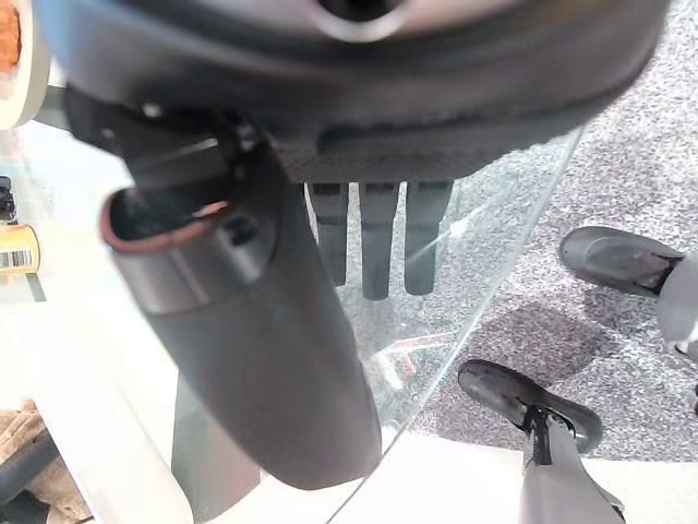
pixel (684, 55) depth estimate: 406 mm.
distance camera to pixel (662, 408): 467 mm.
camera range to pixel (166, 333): 62 mm.
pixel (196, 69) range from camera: 46 mm.
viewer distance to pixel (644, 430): 479 mm.
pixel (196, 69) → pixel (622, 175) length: 582 mm.
